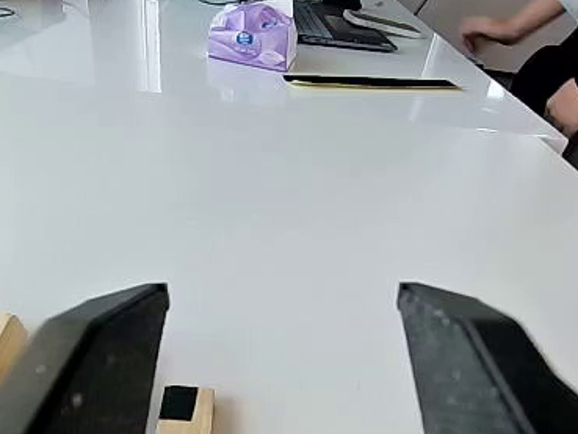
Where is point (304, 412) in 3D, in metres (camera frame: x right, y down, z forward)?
(0.008, 0.096, 0.224)

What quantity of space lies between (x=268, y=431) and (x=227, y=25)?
0.59 m

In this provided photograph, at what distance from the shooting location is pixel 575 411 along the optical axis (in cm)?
5.6

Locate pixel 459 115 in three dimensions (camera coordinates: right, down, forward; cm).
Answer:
(22.3, -13.1, 63.2)

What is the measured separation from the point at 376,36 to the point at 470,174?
1.675 feet

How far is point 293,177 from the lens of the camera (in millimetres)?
428

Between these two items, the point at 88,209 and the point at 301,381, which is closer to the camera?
the point at 301,381

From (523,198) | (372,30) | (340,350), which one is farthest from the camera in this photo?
(372,30)

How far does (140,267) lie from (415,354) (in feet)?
0.81

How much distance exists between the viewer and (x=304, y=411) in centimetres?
22.5

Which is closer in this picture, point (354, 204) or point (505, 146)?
point (354, 204)

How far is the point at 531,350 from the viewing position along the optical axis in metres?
0.07

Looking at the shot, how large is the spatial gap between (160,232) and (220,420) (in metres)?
0.16

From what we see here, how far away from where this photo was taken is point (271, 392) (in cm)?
23.3

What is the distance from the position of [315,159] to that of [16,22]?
0.52m

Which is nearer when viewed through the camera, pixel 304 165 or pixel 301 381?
pixel 301 381

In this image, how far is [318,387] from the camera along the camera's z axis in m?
0.24

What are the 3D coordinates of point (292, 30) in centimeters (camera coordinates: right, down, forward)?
(0.5, -25.4, 68.7)

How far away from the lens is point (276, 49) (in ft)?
2.22

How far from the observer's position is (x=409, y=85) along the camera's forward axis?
711mm

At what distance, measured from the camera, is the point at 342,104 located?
0.60 metres

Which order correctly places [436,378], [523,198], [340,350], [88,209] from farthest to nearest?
[523,198]
[88,209]
[340,350]
[436,378]

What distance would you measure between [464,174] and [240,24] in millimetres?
380
